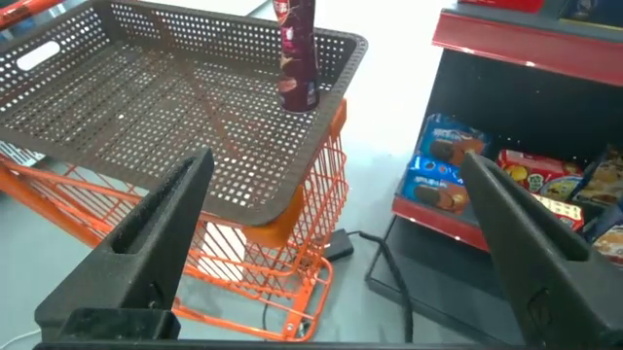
Query: Is distance camera to point (435, 205) smaller than 16 inches? Write 1 for yes and 0 for no.
Result: 0
Query: Which one is closer up, point (50, 81) or point (214, 294)?
Result: Point (50, 81).
Query: camera to point (383, 282) distance pls
Measure in inches.
Result: 39.3 inches.
